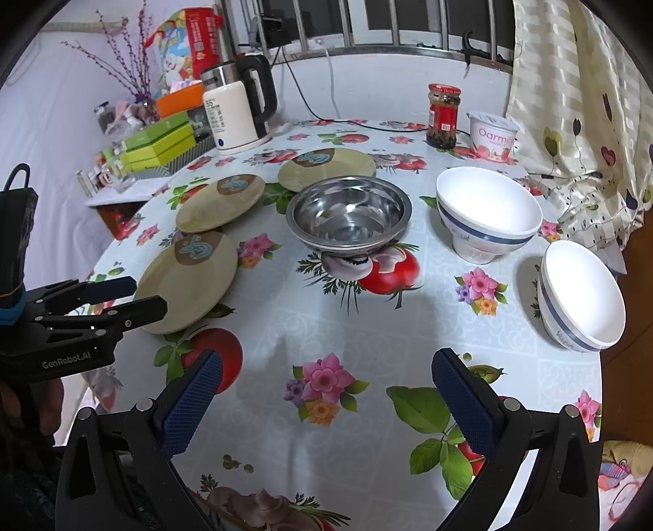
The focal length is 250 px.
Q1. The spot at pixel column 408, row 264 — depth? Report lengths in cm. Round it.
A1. Depth: 24 cm.

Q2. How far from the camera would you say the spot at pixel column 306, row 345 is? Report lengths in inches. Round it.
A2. Roughly 8 in from the viewpoint.

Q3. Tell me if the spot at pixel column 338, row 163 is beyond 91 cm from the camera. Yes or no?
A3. No

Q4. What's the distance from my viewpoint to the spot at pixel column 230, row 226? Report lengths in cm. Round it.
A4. Looks like 32 cm.

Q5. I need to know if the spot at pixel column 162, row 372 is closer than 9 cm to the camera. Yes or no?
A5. No

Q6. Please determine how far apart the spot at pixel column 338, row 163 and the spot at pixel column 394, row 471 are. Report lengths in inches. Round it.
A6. ~16 in

